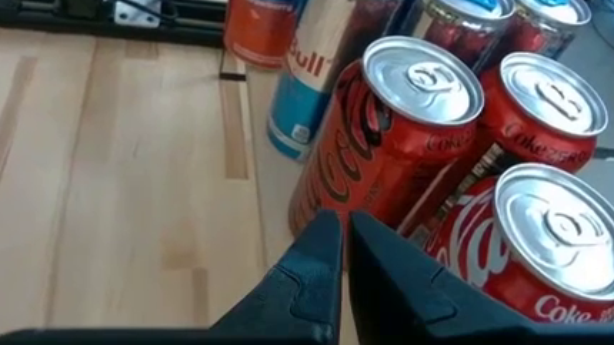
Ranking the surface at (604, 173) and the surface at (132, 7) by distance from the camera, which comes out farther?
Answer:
The surface at (604, 173).
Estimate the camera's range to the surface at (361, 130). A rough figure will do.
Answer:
Approximately 187 mm.
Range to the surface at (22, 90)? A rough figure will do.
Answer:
Approximately 466 mm.
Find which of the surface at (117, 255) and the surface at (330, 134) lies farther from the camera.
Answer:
The surface at (117, 255).
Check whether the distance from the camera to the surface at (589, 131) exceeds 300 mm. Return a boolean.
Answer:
False
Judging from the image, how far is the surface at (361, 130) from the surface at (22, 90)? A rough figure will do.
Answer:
Approximately 423 mm.
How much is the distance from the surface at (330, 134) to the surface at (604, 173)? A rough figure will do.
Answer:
Approximately 2204 mm.
